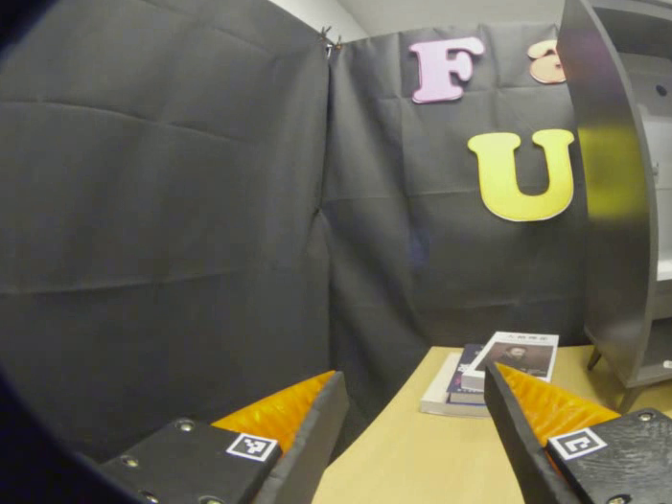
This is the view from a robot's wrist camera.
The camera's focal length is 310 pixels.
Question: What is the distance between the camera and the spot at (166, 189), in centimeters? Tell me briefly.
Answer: The camera is separated from the spot at (166, 189) by 64.6 centimeters.

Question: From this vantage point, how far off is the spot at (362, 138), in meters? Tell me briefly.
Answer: The spot at (362, 138) is at a depth of 1.062 meters.

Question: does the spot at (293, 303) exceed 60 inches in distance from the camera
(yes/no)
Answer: no

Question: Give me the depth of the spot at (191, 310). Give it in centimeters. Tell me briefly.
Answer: The spot at (191, 310) sits 69.0 centimeters from the camera.

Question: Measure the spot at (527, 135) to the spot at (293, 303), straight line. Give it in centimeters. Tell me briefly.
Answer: As the crow flies, the spot at (527, 135) to the spot at (293, 303) is 100.4 centimeters.

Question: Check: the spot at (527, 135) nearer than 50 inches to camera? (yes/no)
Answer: yes

